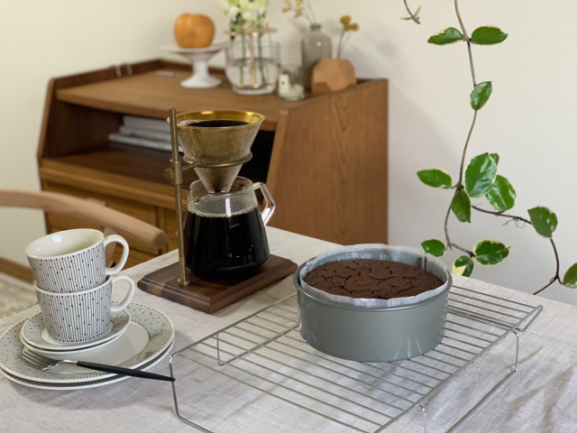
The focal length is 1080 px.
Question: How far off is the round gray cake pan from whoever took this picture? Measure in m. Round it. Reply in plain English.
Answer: The distance between the lens and the round gray cake pan is 1.2 m.

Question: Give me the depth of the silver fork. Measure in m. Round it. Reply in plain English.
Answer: From where the picture was taken, the silver fork is about 1.2 m away.

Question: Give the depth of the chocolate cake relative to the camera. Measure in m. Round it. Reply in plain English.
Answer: Seen from the camera, the chocolate cake lies at a depth of 1.3 m.

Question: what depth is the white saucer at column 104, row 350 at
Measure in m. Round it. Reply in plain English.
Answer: The distance from the camera to the white saucer at column 104, row 350 is 1.3 m.

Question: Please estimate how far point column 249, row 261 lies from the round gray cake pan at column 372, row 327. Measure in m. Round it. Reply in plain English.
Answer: The estimated distance from the round gray cake pan at column 372, row 327 to point column 249, row 261 is 0.3 m.

